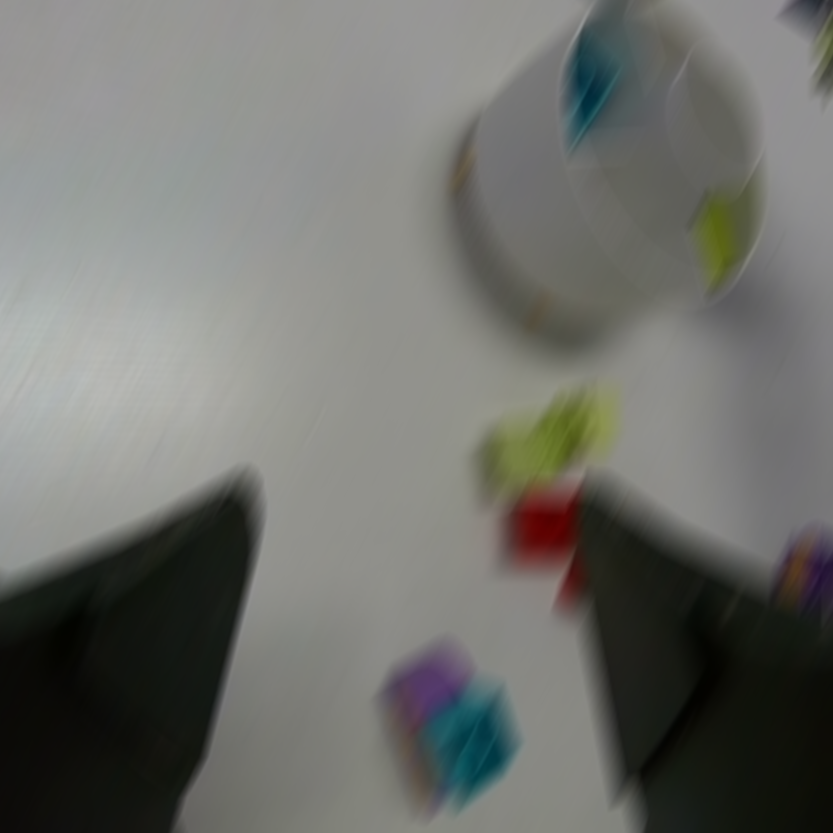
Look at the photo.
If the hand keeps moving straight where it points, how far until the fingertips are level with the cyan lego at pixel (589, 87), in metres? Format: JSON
{"estimate_m": 0.266}

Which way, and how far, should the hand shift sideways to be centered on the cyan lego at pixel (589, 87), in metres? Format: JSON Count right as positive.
{"right_m": 0.080}

